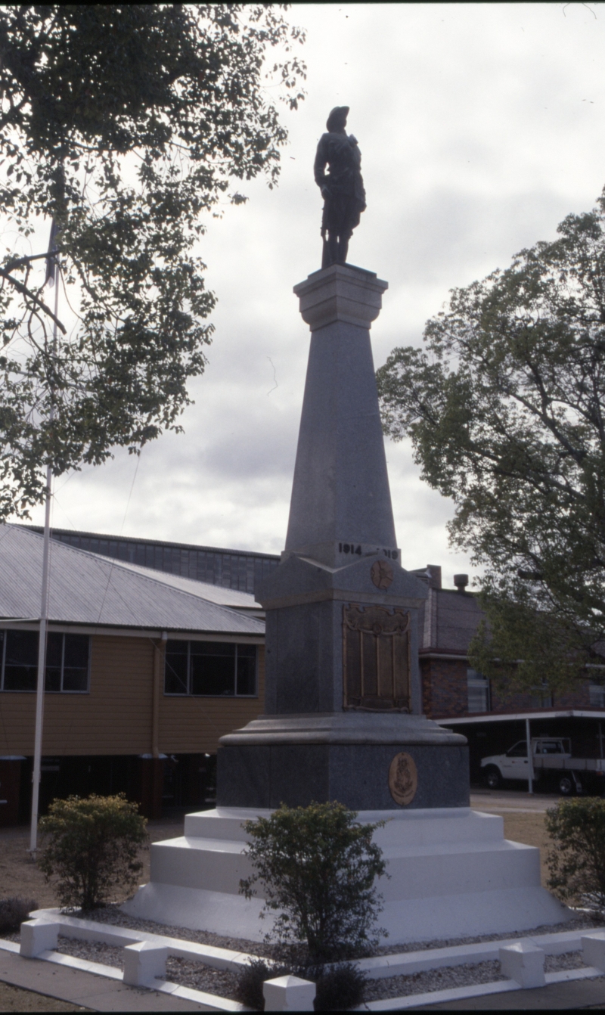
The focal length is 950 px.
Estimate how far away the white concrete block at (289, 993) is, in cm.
611.3
